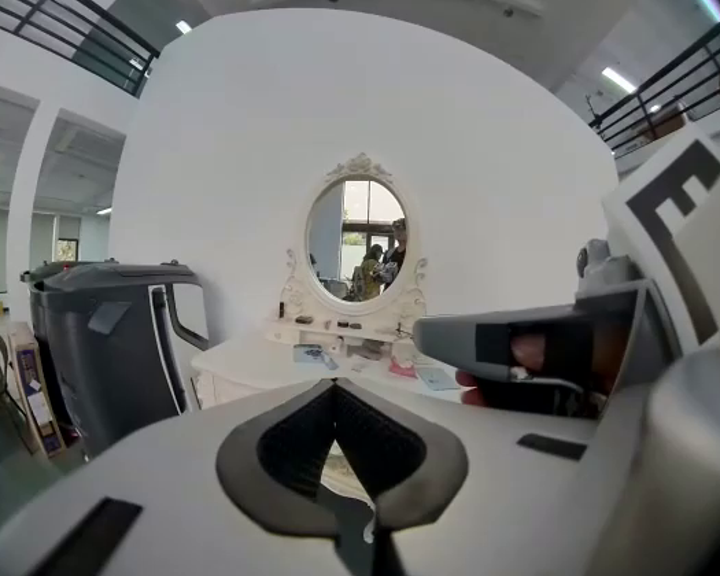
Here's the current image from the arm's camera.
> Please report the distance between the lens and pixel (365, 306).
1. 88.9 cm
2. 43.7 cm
1.
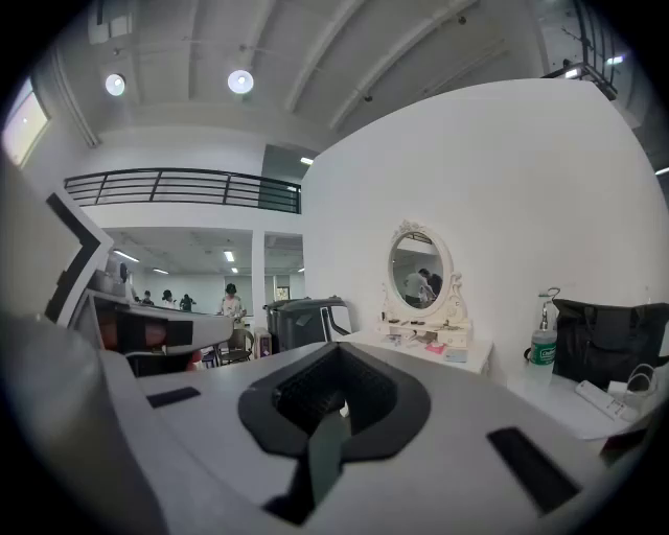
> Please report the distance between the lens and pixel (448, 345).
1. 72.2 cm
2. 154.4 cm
1.
